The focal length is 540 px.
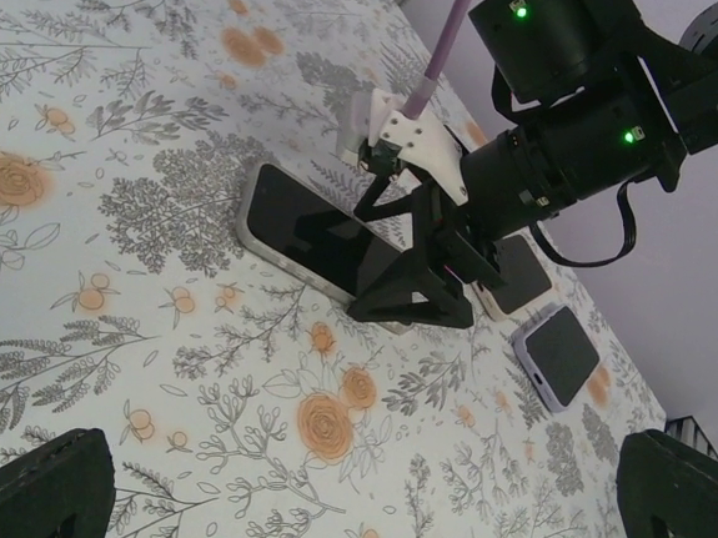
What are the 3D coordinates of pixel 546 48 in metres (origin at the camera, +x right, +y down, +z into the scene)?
(0.093, -0.110, 0.266)

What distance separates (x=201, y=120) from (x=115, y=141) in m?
0.071

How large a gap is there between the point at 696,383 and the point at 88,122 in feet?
2.530

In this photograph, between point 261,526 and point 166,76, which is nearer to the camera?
point 261,526

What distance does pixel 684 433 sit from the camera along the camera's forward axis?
2.306 ft

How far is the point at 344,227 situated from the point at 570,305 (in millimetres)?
369

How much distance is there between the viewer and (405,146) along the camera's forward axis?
0.295 m

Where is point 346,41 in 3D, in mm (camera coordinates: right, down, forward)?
(-14, -243, 574)

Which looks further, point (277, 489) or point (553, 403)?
point (553, 403)

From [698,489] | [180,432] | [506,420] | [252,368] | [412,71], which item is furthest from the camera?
[412,71]

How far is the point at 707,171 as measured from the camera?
649 millimetres

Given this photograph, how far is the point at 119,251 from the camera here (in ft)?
0.893

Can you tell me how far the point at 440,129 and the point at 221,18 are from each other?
0.743 ft

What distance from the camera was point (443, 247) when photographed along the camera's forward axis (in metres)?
0.310

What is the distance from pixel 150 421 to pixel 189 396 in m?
0.023

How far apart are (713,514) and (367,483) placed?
0.854 feet

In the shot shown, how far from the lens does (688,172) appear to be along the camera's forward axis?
25.97 inches

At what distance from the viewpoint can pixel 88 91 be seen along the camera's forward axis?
30.7 cm

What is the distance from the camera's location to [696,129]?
0.261 m

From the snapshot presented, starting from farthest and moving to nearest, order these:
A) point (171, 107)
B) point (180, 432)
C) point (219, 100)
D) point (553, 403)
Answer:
point (553, 403)
point (219, 100)
point (171, 107)
point (180, 432)

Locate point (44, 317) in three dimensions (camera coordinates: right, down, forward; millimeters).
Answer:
(-137, 21, 232)

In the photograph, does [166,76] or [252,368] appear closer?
[252,368]

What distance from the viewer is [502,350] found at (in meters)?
0.485
